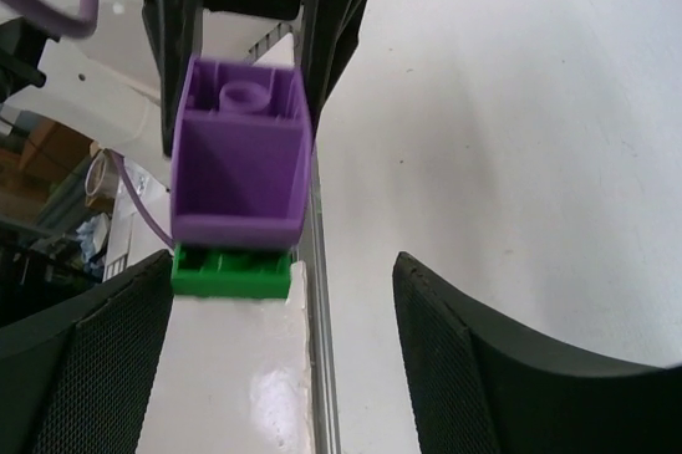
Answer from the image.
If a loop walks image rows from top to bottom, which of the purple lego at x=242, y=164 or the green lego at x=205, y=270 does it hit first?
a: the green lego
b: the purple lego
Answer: b
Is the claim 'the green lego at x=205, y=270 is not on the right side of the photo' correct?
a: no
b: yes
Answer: b
